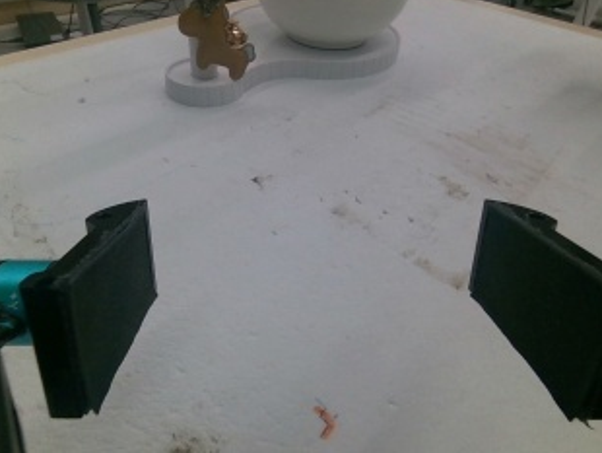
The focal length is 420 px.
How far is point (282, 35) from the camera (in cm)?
38.8
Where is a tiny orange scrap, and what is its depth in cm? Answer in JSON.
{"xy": [319, 409], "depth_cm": 15.0}
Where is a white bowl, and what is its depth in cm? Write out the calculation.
Location: (329, 16)
Edge pixels: (270, 17), (393, 17)
Size in pixels = 393 - 270 = 123 px
Actual size ≈ 10.0 cm
Depth = focal length * actual size / size in pixels = 420 * 10.0 / 123 = 34.1 cm
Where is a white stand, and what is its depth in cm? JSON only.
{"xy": [288, 59], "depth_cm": 34.9}
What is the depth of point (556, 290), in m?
0.077
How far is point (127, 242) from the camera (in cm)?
9.0
